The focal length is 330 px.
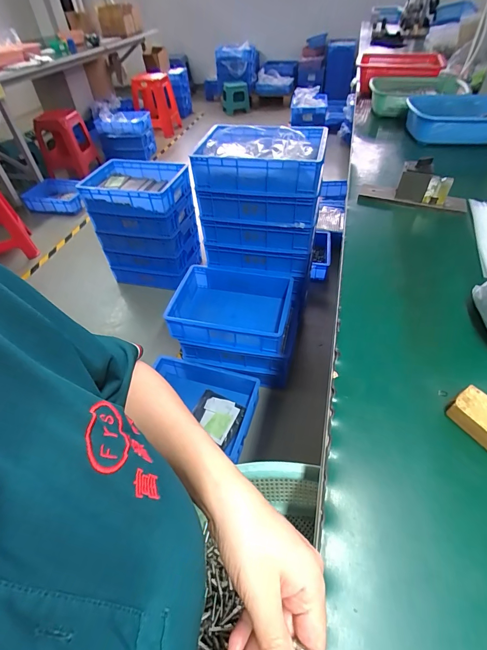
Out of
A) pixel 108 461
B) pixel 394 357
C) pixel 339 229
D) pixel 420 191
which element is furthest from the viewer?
pixel 339 229

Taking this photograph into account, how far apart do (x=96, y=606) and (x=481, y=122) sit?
116.8cm

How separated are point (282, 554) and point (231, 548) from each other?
0.109ft

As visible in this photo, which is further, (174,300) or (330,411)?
(174,300)

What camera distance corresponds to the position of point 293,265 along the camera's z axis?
1189 millimetres

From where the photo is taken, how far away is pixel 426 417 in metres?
0.373

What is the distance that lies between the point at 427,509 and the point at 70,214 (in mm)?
2443

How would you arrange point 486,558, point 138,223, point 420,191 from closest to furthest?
point 486,558 < point 420,191 < point 138,223

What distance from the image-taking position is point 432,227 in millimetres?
636

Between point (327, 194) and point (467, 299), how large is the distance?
6.340ft

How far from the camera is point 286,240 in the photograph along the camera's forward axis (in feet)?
3.695

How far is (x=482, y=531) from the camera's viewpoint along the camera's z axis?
0.971 ft

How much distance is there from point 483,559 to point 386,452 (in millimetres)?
108

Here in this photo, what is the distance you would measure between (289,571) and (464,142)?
110.2 centimetres

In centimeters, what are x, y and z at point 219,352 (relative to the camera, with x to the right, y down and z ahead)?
(-8.5, 9.6, 116.4)

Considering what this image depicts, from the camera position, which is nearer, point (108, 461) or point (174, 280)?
point (108, 461)

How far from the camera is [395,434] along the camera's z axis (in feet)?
1.184

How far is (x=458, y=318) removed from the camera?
19.18 inches

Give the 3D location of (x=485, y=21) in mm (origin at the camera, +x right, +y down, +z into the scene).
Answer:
(814, -1022, 1110)

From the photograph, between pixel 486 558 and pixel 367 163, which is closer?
pixel 486 558

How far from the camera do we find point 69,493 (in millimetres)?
168

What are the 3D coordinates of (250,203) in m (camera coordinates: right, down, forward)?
(0.023, -0.394, 1.073)

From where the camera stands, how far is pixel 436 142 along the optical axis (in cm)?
90.9
